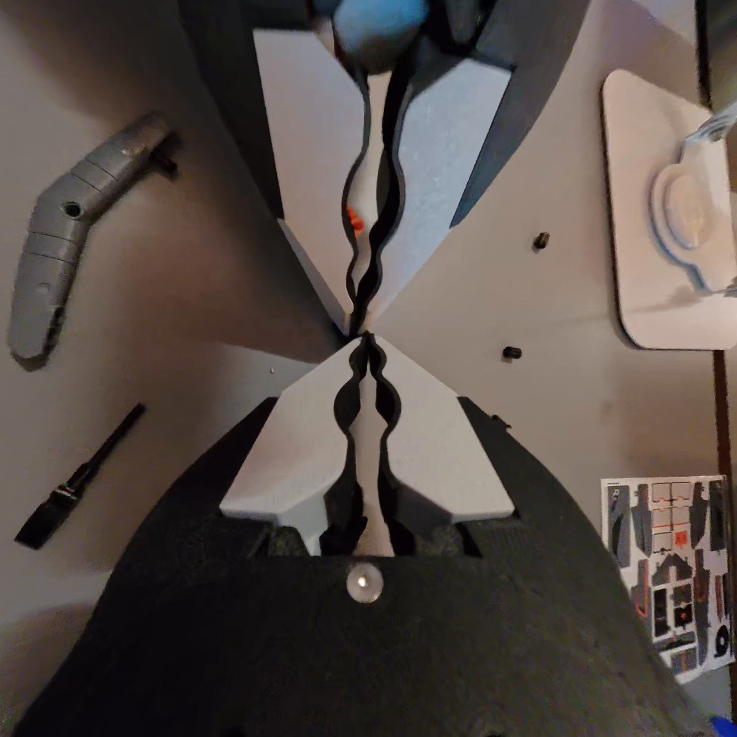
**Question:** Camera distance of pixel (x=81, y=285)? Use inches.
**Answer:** Looks like 4.9 inches.

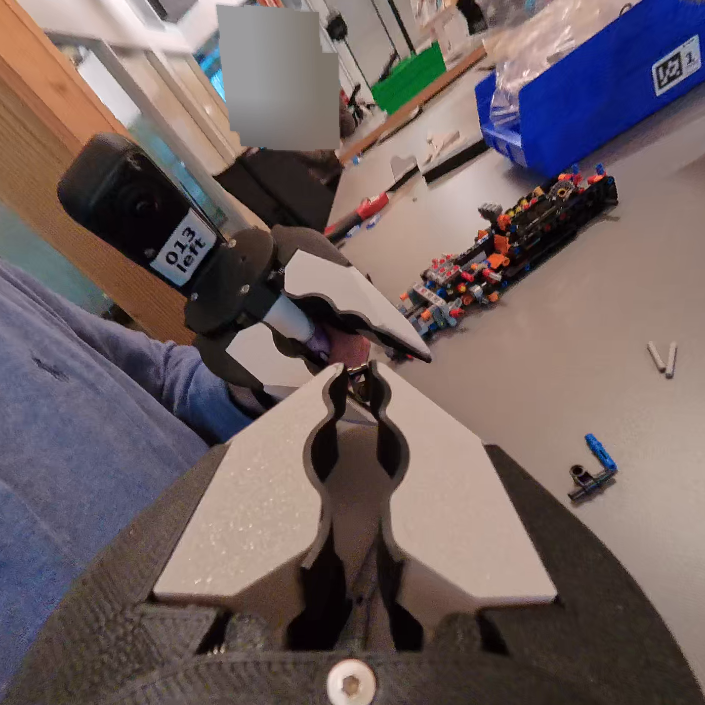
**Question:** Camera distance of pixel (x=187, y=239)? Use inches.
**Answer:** Looks like 9.6 inches.

